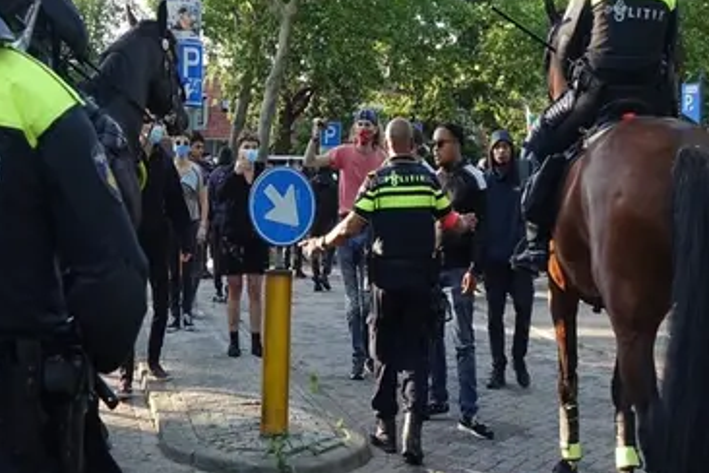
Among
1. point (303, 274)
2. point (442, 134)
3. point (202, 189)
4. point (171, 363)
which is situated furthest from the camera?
point (303, 274)

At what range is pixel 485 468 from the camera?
291 inches

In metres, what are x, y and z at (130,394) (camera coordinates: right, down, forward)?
(-1.86, 1.31, 8.96)

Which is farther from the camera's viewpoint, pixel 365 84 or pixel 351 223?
pixel 365 84

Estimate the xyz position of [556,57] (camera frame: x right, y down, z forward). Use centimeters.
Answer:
(127, -113, 682)

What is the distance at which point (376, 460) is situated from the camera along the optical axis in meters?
7.48

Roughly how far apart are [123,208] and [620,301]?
11.5ft

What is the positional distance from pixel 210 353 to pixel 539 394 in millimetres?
3390

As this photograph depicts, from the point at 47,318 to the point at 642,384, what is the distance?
144 inches

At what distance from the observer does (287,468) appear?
22.3 ft

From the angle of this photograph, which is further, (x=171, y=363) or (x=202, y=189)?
(x=202, y=189)

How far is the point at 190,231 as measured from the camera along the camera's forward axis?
1231 cm

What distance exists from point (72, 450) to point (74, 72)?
507 centimetres

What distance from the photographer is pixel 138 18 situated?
24.9 ft

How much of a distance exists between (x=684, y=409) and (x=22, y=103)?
3462 mm

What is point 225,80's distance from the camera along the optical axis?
1503 inches

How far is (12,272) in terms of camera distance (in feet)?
8.61

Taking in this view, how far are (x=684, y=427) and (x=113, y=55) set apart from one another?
13.7ft

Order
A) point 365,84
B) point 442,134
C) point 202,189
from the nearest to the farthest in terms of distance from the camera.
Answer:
1. point 442,134
2. point 202,189
3. point 365,84

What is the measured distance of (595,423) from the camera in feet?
28.9

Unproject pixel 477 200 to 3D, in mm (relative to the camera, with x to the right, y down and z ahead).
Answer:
(1023, -305, 9088)

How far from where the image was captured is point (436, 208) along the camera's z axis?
754cm

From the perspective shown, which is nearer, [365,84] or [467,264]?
[467,264]
